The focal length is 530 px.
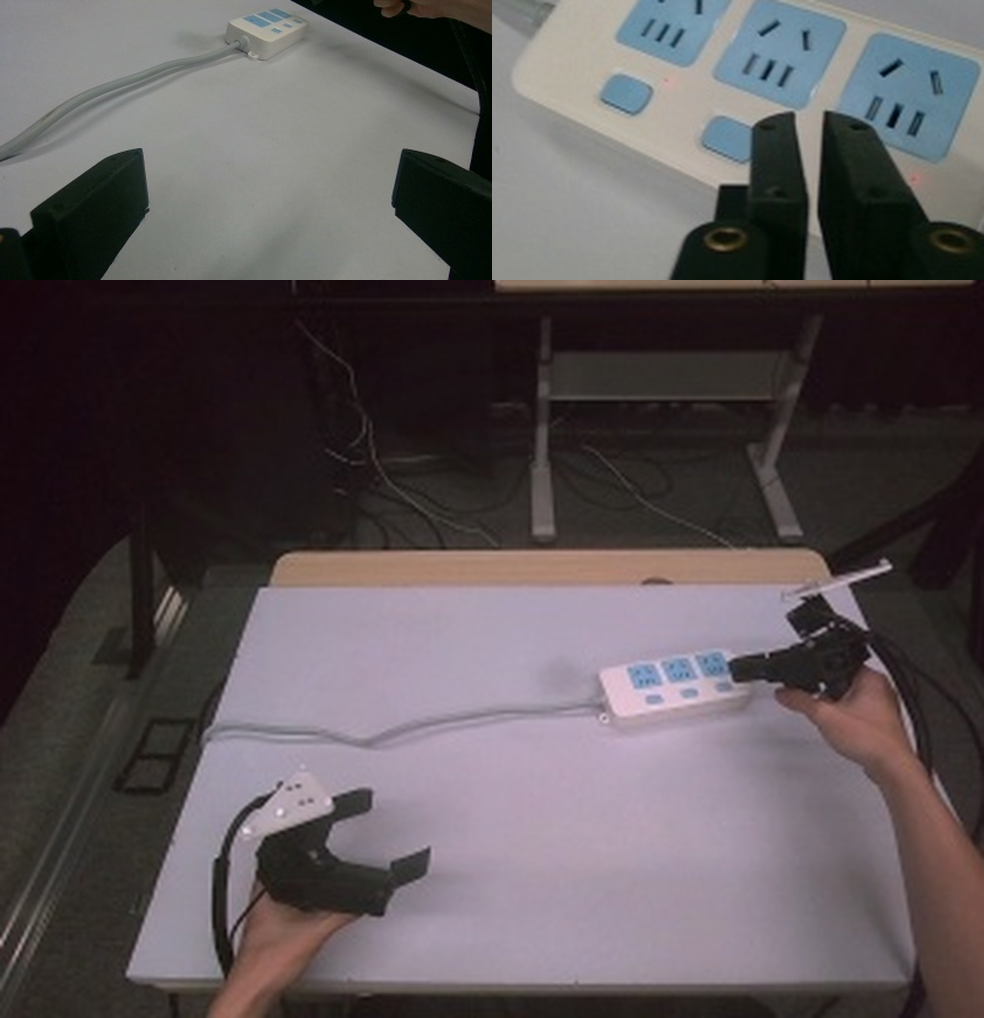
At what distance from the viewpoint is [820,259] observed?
16.2cm

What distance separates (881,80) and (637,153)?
79 mm

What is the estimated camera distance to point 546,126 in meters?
0.21

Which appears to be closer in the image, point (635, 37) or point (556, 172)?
point (635, 37)

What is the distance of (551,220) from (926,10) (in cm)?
15.8

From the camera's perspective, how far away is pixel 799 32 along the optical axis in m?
0.17

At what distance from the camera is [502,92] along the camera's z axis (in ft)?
0.74

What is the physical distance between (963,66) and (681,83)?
0.09 m

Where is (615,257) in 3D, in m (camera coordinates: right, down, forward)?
(-0.042, 0.040, 0.183)

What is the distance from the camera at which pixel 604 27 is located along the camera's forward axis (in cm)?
18.7

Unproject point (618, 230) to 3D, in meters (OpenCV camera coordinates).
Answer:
(-0.042, 0.032, 0.187)

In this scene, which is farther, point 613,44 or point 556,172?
point 556,172

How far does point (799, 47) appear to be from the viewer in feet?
0.54

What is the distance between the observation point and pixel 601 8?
0.19 m

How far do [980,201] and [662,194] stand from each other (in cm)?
10.4

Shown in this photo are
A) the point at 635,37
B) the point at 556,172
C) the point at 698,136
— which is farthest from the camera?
the point at 556,172

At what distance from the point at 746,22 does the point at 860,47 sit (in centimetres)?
3.9

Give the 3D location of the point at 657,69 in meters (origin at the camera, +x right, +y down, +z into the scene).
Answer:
(-0.027, -0.024, 0.175)

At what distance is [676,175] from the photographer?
0.17 meters

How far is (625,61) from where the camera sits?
7.04 inches

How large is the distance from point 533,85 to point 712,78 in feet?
0.21

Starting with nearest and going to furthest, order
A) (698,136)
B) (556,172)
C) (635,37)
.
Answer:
(698,136), (635,37), (556,172)
